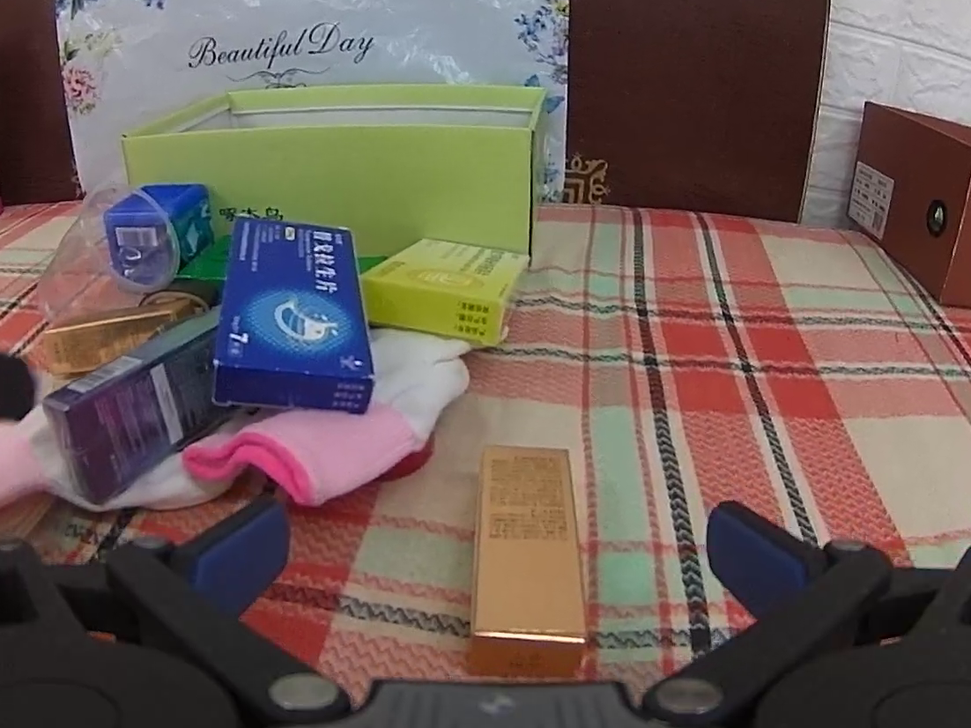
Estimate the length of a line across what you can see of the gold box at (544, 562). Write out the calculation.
Physical span: about 3.2 cm
Endpoints: (474, 559), (582, 565)
Span in pixels = sqrt((582 - 474)^2 + (565 - 559)^2) = 108 px
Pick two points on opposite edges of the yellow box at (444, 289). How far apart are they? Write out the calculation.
Physical span: about 6.8 cm
Endpoints: (361, 274), (510, 302)
Span in pixels = sqrt((510 - 361)^2 + (302 - 274)^2) = 152 px
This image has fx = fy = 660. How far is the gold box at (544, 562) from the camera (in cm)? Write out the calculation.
Distance = focal length * physical span / span in pixels = 660 * 3.2 / 108 = 19.6 cm
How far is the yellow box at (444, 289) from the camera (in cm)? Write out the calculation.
Distance = focal length * physical span / span in pixels = 660 * 6.8 / 152 = 29.5 cm
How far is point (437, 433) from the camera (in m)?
0.273
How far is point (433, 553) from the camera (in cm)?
21.6
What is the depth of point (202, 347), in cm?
23.8
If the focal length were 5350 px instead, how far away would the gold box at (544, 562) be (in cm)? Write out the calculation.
Distance = focal length * physical span / span in pixels = 5350 * 3.2 / 108 = 158.5 cm
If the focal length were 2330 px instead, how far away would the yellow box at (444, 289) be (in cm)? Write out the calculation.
Distance = focal length * physical span / span in pixels = 2330 * 6.8 / 152 = 104.2 cm
